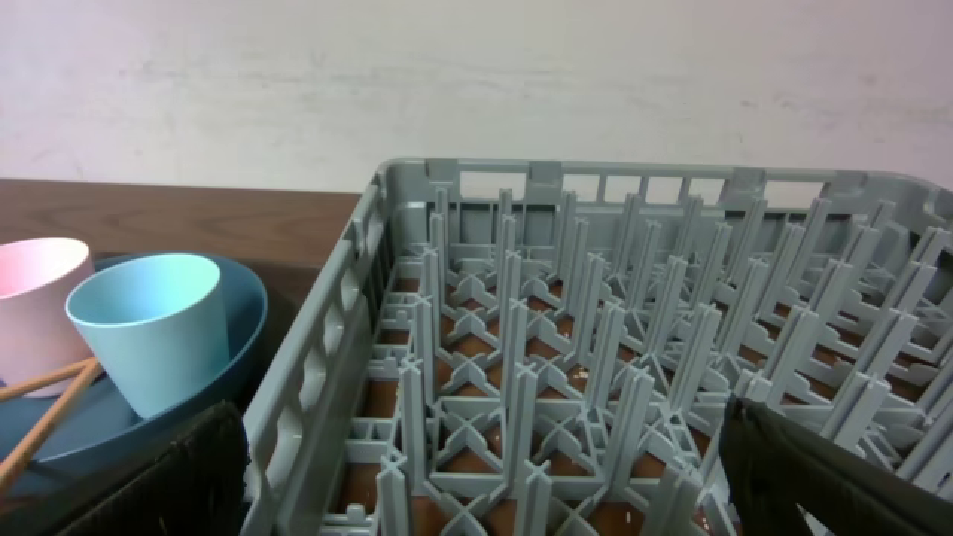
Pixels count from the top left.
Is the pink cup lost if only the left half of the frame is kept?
No.
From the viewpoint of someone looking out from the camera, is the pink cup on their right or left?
Left.
